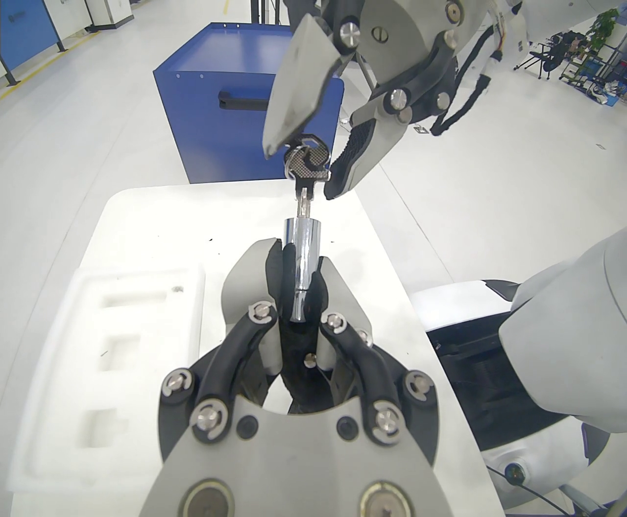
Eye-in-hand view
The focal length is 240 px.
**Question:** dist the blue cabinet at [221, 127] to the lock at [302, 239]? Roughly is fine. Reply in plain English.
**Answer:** Roughly 0.57 m.

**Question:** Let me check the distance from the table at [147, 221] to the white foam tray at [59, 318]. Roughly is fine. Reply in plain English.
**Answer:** About 0.25 m apart.

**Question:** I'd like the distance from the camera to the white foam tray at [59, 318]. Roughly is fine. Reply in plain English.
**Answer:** It's about 0.32 m away.

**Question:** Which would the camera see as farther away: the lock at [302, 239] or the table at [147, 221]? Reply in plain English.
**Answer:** The table sits farther back.

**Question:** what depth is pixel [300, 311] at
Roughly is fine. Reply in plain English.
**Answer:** About 0.11 m from the camera.

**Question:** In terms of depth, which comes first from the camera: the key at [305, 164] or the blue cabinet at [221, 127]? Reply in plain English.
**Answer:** The closer one is the key.

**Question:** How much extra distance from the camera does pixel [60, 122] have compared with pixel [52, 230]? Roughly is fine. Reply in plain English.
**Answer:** Just about 0.67 m.

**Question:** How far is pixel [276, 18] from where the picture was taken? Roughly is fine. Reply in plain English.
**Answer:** The camera is 3.01 m from pixel [276, 18].

